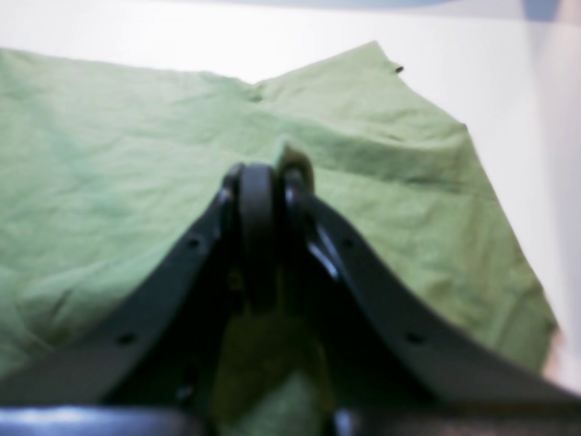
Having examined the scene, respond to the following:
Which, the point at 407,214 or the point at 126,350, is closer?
the point at 126,350

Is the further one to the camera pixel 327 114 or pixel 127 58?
pixel 127 58

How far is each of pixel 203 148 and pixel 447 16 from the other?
1.167 ft

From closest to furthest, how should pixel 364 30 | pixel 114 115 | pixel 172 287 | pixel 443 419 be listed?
pixel 443 419 < pixel 172 287 < pixel 114 115 < pixel 364 30

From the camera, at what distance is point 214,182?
0.279 metres

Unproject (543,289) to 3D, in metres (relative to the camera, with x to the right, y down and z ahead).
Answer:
(0.150, 0.043, 0.218)

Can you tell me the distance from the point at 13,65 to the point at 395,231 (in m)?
0.479

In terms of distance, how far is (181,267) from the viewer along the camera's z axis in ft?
0.247

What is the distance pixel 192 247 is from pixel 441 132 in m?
0.267

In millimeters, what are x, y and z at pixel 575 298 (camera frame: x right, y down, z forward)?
(170, 48, 219)

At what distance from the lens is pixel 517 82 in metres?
0.353

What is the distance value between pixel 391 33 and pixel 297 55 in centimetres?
11.8

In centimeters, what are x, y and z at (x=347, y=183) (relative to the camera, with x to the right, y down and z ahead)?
(4.2, -2.6, 27.1)

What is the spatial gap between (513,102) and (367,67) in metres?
0.138

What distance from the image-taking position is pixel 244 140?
30.3cm

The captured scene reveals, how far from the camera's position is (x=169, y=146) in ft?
1.010

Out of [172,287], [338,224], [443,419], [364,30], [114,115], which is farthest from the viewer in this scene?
[364,30]

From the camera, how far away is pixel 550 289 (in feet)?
0.730

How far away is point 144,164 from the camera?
296 millimetres

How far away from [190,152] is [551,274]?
0.902 feet

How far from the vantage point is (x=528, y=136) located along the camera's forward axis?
0.306 meters

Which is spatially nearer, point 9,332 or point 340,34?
point 9,332

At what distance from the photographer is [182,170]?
290 millimetres
